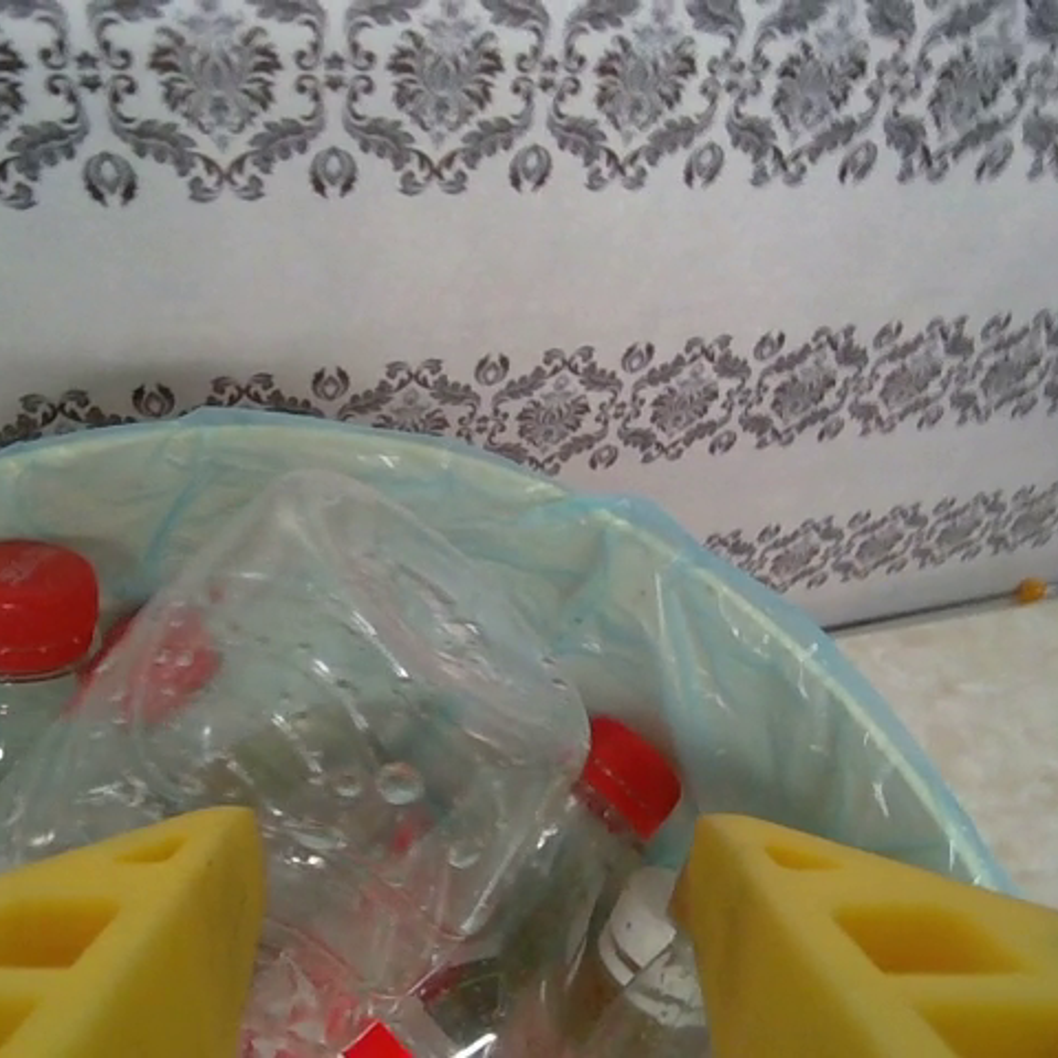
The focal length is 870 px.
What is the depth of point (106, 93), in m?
0.212
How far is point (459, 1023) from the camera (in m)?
0.183
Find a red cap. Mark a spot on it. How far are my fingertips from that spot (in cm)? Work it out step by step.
Where the fingertips would meet: at (475, 852), depth ~ 9.4 cm
Red cap: at (20, 596), depth ~ 17.6 cm
Ahead = object depth - fingertip depth = 17.6 - 9.4 = 8.2 cm
Right of the fingertips ~ -9.2 cm
Down from the fingertips ~ -2.2 cm
Straight-line distance = sqrt(ahead**2 + right**2 + down**2) = sqrt(8.2**2 + (-9.2)**2 + (-2.2)**2) = 12.5 cm
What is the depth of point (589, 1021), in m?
0.196
